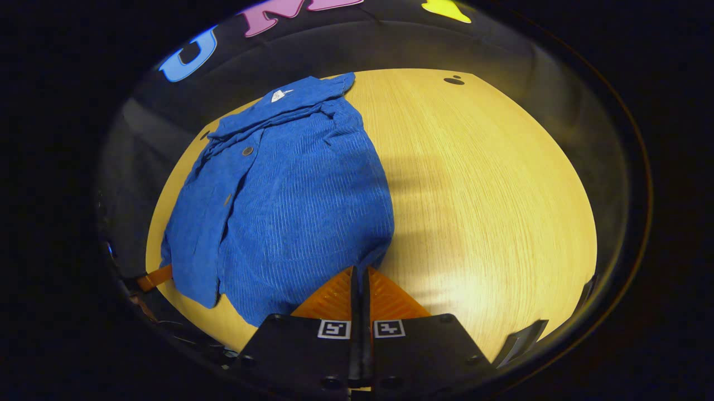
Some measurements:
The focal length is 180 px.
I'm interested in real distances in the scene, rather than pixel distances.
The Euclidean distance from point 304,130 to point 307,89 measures 24.8 centimeters.
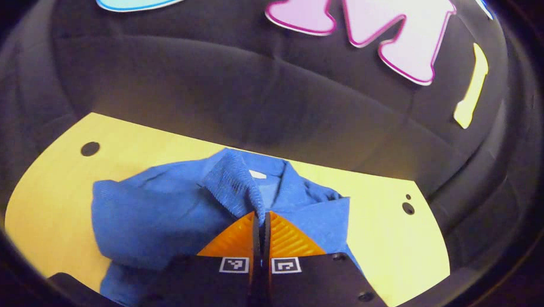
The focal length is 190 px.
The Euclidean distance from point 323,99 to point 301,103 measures 4.5 centimeters.
